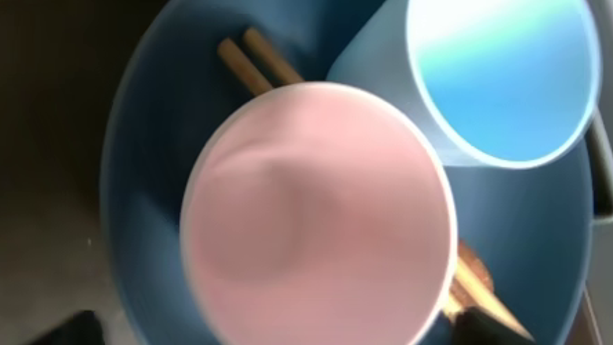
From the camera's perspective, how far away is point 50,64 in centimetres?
17.3

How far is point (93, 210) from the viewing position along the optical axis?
17.3 cm

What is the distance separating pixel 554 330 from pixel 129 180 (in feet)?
0.593

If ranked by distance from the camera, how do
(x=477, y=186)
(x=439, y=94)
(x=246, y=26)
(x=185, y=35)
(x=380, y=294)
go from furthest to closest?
(x=477, y=186), (x=439, y=94), (x=246, y=26), (x=185, y=35), (x=380, y=294)

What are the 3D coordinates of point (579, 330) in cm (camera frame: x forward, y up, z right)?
(25.7, -8.8, 15.1)

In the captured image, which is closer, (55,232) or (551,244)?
(55,232)

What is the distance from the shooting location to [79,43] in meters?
0.178

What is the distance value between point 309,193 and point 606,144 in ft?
0.512

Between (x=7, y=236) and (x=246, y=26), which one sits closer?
(x=7, y=236)

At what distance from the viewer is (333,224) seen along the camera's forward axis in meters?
0.178

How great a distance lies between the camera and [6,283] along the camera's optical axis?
15.9 centimetres

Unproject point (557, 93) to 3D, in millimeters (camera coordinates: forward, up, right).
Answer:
(162, 28, 87)

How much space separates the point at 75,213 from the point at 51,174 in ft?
0.058

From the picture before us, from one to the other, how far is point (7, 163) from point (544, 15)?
205 mm

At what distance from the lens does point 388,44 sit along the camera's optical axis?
0.468ft

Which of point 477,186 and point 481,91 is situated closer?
point 481,91

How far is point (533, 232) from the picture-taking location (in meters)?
0.214

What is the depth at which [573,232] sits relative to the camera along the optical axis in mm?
204

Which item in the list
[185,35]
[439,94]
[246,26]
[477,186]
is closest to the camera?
[185,35]

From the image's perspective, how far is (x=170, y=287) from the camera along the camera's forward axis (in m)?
0.161

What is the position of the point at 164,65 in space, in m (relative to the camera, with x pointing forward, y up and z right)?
(0.155, 0.038, -0.050)

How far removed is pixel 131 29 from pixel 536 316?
0.213 metres

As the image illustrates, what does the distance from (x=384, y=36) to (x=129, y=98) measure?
8.4 centimetres
